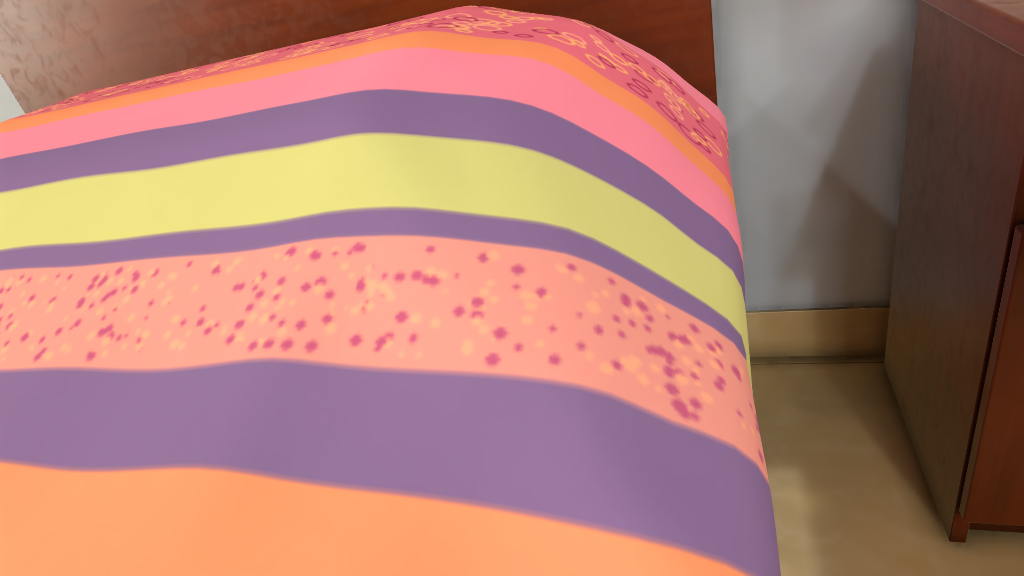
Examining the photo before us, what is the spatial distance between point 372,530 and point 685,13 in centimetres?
72.6

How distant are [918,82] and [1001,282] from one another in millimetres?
326

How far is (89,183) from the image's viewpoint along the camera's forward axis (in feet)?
1.77

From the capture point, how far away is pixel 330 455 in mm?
316

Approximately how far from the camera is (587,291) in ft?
1.16

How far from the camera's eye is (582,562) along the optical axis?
262mm

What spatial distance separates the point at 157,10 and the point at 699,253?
3.114 feet

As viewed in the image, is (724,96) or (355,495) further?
(724,96)

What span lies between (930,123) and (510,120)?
58.3 centimetres

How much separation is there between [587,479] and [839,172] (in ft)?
2.74

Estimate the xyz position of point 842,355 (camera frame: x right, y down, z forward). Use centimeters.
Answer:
(58.1, 11.9, 108.2)

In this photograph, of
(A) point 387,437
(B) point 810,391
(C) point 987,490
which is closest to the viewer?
(A) point 387,437

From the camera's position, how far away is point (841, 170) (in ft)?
3.03

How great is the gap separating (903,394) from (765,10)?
0.60m

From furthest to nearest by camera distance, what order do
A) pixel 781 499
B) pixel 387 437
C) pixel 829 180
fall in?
pixel 829 180 → pixel 781 499 → pixel 387 437

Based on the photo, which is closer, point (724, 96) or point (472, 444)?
point (472, 444)

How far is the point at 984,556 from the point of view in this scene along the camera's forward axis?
2.426 feet

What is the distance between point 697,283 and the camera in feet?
1.34

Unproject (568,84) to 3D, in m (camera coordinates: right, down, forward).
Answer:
(0.048, -0.172, 0.521)

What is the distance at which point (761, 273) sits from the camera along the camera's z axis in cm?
104.6

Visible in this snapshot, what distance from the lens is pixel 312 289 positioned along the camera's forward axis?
38.4 cm

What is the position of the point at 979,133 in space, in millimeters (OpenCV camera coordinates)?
(457, -151, 602)

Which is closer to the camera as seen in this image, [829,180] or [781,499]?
[781,499]
